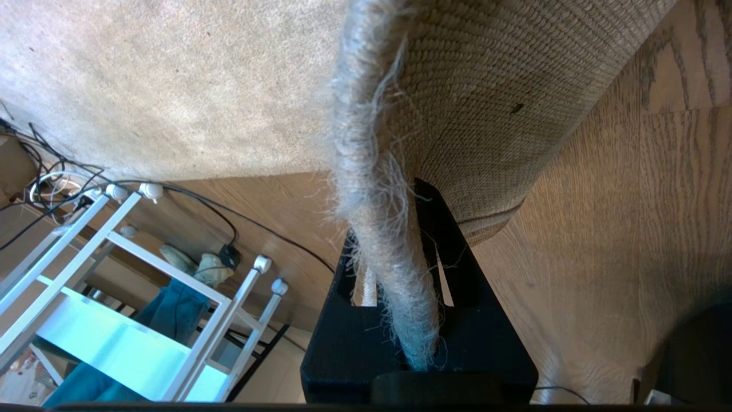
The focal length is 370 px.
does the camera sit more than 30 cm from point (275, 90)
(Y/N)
Y
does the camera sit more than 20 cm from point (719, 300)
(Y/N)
Y
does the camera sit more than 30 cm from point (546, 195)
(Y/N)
Y
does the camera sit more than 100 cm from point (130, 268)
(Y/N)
Y
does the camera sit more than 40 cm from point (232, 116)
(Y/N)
Y
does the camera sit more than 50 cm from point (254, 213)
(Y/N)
Y
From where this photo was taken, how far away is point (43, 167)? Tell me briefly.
About 108.7 cm.
